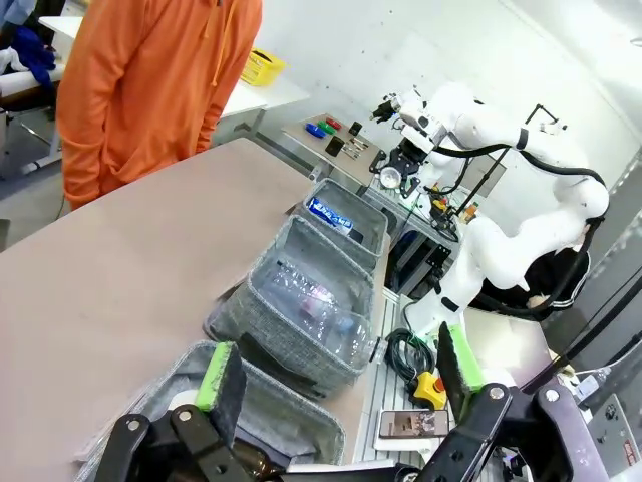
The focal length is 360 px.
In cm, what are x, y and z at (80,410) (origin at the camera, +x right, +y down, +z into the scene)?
(-27.5, 18.6, 32.0)

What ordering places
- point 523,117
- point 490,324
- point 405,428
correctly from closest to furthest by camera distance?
point 405,428 < point 490,324 < point 523,117

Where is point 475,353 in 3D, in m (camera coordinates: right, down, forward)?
(0.480, 0.334, 1.037)

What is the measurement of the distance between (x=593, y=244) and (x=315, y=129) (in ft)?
9.322

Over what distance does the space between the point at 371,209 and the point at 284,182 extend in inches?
10.51

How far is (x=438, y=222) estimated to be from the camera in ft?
6.492

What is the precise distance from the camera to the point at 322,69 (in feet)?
9.889

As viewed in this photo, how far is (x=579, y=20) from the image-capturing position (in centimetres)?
182.2

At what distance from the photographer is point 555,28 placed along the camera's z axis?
218.9cm

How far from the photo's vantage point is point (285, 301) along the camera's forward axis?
637 millimetres

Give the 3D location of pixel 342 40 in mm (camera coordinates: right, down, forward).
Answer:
(177, -1818, 2858)

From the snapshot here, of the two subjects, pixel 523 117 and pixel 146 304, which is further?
pixel 523 117

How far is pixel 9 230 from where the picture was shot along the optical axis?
4.182 ft

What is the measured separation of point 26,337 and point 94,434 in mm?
150

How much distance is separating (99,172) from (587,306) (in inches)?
138.43

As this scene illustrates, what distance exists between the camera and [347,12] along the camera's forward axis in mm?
2730

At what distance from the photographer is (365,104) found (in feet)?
10.076

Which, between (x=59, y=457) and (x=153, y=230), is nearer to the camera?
(x=59, y=457)

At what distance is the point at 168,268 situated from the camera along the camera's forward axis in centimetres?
56.5

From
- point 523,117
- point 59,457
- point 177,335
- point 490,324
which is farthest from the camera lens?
point 523,117

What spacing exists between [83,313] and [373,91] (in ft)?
10.064

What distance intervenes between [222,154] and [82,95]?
18.18 inches

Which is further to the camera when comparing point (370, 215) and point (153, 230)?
point (370, 215)
